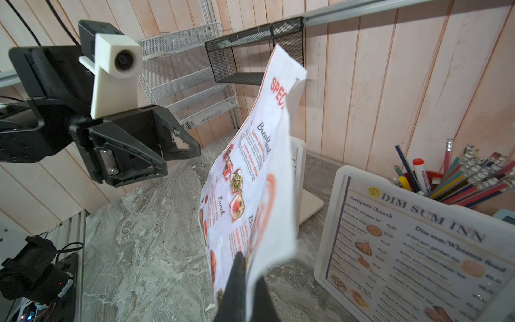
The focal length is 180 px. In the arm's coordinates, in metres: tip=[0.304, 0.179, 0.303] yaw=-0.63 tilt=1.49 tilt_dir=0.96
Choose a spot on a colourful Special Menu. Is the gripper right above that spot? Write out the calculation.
Colourful Special Menu: at (415, 262)
Going straight down, the gripper lands: below the picture
Error right in the picture ≈ 0.166 m
Error up in the picture ≈ 0.066 m
Picture right, in the arm's axes = (cos(yaw), sin(yaw)) = (cos(-0.63), sin(-0.63)) = (0.808, -0.589)
Picture up, in the arm's axes = (-sin(yaw), cos(yaw)) = (0.589, 0.808)
Move = error right × picture right + error up × picture up = 0.166 × (0.808, -0.589) + 0.066 × (0.589, 0.808) = (0.173, -0.044) m
Goal = tip + move = (0.304, 0.179) + (0.173, -0.044) = (0.477, 0.135) m
Distance to move = √(0.173² + (-0.044)²) = 0.179 m
Lined up (within 0.02 m)? 0.179 ≥ 0.02, so no
